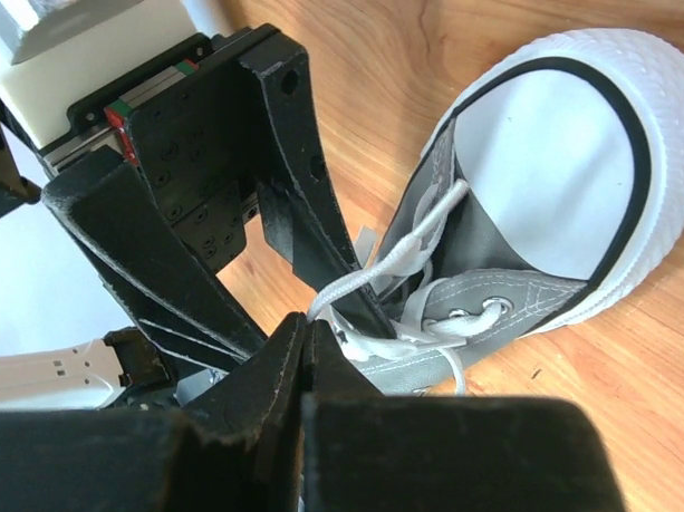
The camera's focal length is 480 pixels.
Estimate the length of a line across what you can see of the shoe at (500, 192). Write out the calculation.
True size ~ 8.6 cm
Opposite edges: (435, 131), (616, 300)
Size in pixels = sqrt((616 - 435)**2 + (300 - 131)**2) = 248 px
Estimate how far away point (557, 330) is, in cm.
20.3
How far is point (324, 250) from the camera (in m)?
0.181
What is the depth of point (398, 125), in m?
0.242
